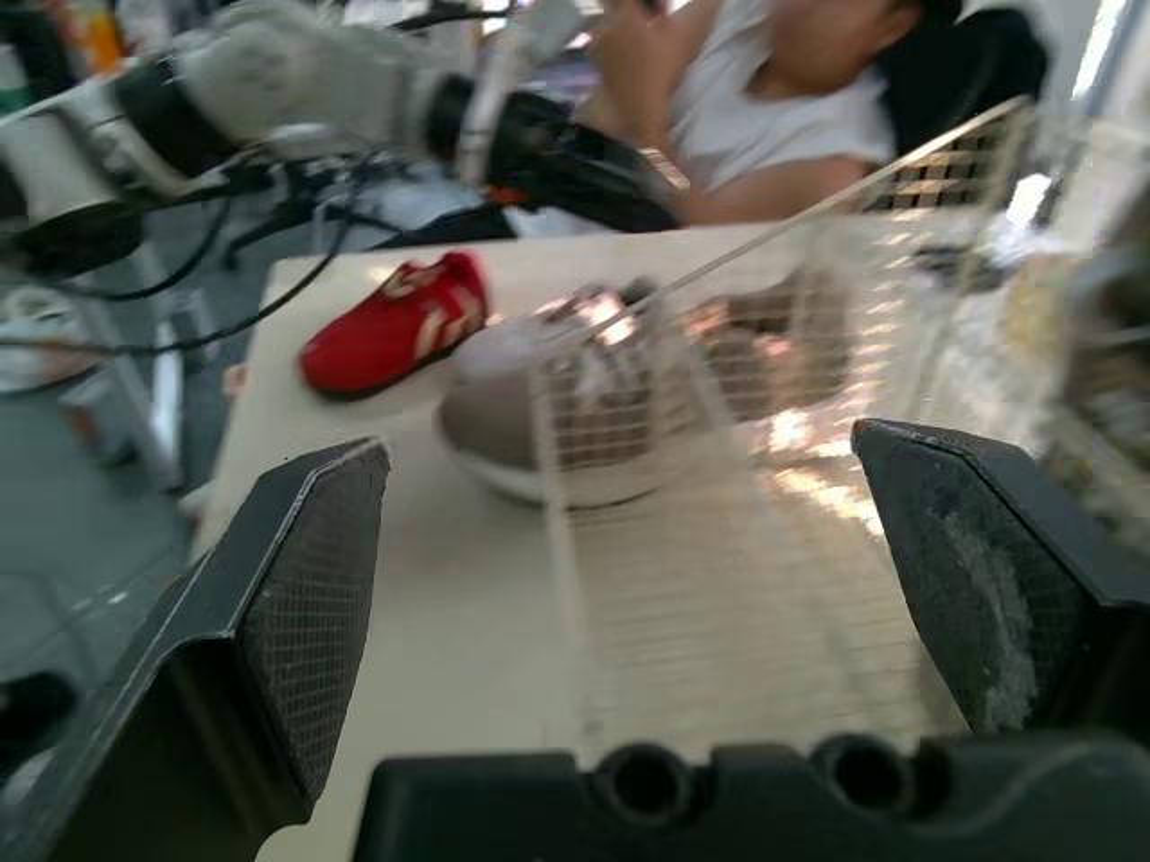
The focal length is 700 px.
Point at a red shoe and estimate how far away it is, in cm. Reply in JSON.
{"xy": [424, 309], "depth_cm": 51.9}
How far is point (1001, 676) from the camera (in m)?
0.069
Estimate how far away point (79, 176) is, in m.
0.329
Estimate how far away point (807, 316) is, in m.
0.351
